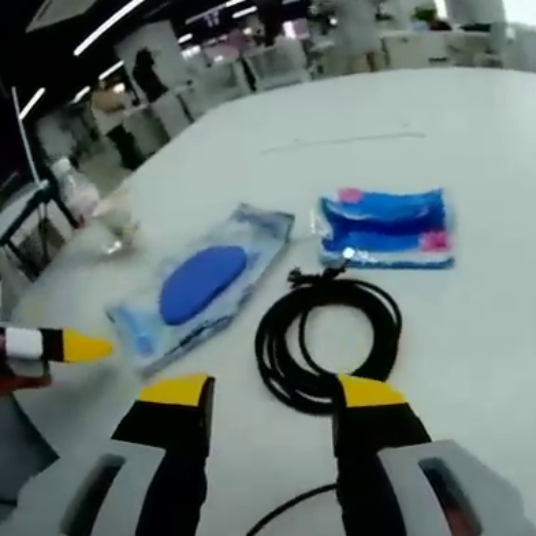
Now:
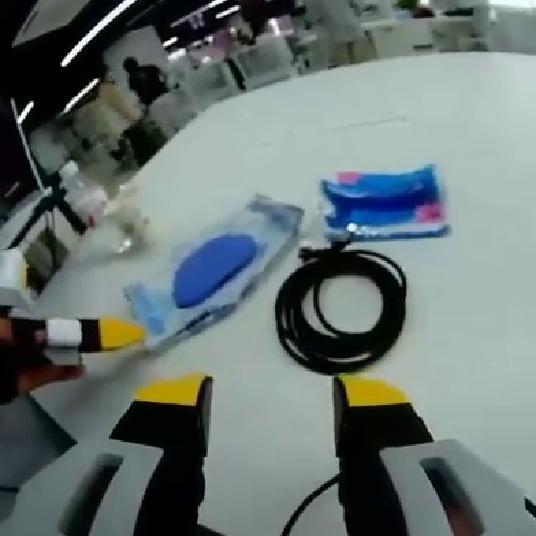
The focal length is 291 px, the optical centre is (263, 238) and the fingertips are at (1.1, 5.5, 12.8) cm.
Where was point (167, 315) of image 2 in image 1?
[154, 332]
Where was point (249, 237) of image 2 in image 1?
[239, 248]
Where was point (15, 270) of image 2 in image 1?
out of view
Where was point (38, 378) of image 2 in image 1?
[5, 384]
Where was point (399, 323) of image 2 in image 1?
[391, 362]
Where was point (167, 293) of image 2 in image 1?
[151, 309]
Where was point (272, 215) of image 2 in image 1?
[264, 223]
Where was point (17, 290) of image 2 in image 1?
out of view
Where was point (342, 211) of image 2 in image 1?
[340, 233]
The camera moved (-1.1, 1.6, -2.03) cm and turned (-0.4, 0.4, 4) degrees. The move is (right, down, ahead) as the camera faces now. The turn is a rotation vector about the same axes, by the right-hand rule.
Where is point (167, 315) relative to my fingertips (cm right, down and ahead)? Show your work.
Same point in image 1: (154, 332)
Lens distortion: too large to triangulate
Estimated depth ≈ 28.6 cm
Right of the camera ≈ -10.1 cm
Down from the camera ≈ 8.0 cm
From the fingertips = (right, down, depth) − fingertips = (-10.1, 8.0, 28.6) − (1.1, 5.5, 12.8) = (-11.2, 2.5, 15.8) cm
If I closed now, would that point be between the fingertips? no
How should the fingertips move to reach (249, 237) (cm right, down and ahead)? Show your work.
Same point in image 1: (239, 248)
Lens distortion: small
Corrected for the turn = (239, 248) rotated by (0.4, -0.4, -4) degrees = (238, 248)
Parallax in x = 238 − 249 = -11 px
Pixels from centre = 238 − 263 = -25 px
Depth = (focal length × move right − pixels from centre × move ahead) ÷ parallax = (291 × (-1.1) − (-25) × (-2.03)) ÷ (-11) = (-320.1 − 50.75) ÷ (-11) = -370.85 ÷ (-11) = 33.7 cm
Right of the camera = (x − centre x) × depth ÷ focal length = (249 − 263) × 33.7 ÷ 291 = -1.6 cm
Down from the camera = (y − centre y) × depth ÷ focal length = (237 − 238) × 33.7 ÷ 291 = -0.1 cm
From the fingertips = (right, down, depth) − fingertips = (-1.6, -0.1, 33.7) − (1.1, 5.5, 12.8) = (-2.7, -5.6, 20.9) cm
If I closed now, would that point be between the fingertips? no
